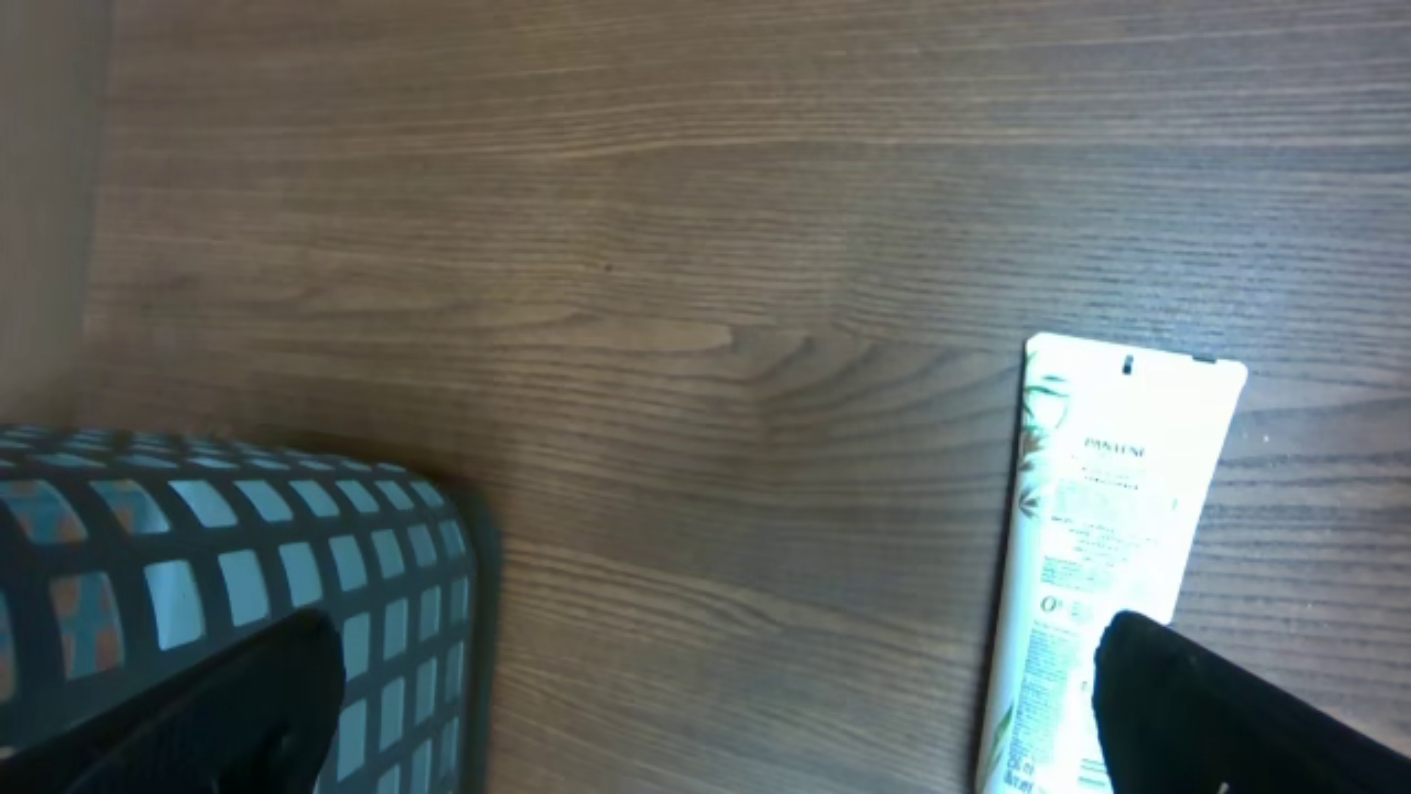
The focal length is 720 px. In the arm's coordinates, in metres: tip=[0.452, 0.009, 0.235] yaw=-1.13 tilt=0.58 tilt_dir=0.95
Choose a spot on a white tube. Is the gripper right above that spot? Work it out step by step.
White tube: at (1129, 406)
Where the gripper would land: (869, 498)
Offset right in the image ~ 0.103 m
Offset up in the image ~ 0.041 m
Image right, in the arm's axes = (cos(yaw), sin(yaw)) = (cos(-1.13), sin(-1.13)) = (0.427, -0.904)
Image up, in the arm's axes = (-sin(yaw), cos(yaw)) = (0.904, 0.427)
Move = offset right * image right + offset up * image up = 0.103 * (0.427, -0.904) + 0.041 * (0.904, 0.427) = (0.081, -0.076) m
New position = tip + move = (0.452, 0.009) + (0.081, -0.076) = (0.533, -0.067) m
Length of the move = sqrt(0.081**2 + (-0.076)**2) = 0.111 m
Lined up (within 0.02 m)? 0.111 >= 0.02, so no
